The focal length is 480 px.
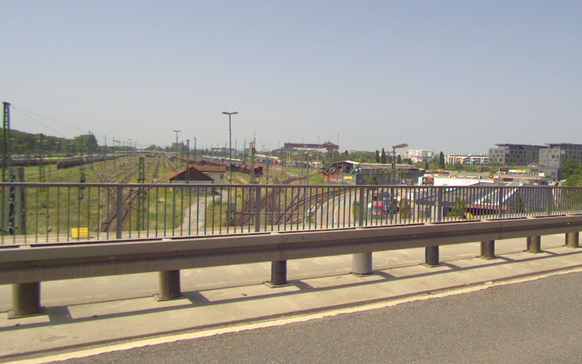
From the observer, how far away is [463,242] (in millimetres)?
8963

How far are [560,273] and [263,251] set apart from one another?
465 centimetres

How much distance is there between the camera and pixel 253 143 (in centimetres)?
6038

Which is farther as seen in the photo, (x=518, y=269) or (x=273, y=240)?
(x=518, y=269)

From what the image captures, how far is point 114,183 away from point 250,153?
5311cm

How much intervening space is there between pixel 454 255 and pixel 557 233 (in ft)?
14.2

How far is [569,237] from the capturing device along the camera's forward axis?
9238 millimetres

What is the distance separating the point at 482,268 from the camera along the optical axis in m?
7.09

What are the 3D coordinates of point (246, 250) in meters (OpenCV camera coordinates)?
(-0.48, 0.73, 5.40)

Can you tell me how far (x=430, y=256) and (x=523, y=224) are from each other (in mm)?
2115

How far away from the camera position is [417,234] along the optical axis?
268 inches

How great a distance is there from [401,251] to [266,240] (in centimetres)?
316

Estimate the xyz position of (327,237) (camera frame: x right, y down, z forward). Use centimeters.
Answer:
(46, 66, 603)

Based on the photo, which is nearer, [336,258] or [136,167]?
[336,258]

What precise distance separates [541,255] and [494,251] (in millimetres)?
773

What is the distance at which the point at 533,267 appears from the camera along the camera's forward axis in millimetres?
7318

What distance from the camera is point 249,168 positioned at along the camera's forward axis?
199 feet

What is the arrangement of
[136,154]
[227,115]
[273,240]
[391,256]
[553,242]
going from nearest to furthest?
[273,240] < [391,256] < [553,242] < [227,115] < [136,154]

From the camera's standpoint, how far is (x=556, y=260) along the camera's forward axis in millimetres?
7864

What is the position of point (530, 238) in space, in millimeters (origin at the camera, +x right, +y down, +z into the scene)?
(4375, 980, 8593)

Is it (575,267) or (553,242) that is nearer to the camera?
(575,267)

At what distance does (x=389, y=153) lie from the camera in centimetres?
2437

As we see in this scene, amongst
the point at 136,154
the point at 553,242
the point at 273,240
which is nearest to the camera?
the point at 273,240
